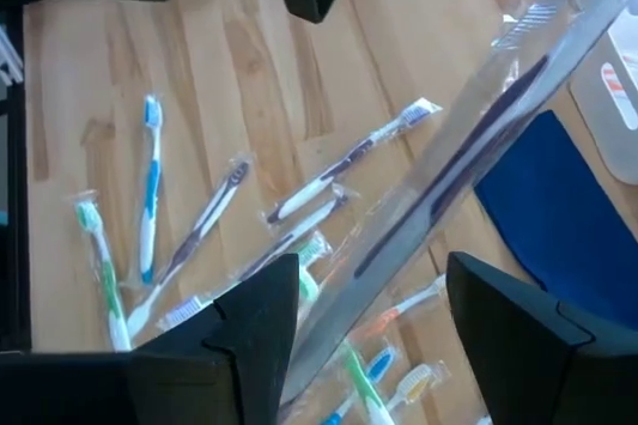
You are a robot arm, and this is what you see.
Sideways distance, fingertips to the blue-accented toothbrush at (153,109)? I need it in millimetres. left 206
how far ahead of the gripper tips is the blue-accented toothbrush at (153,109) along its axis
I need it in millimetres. 307
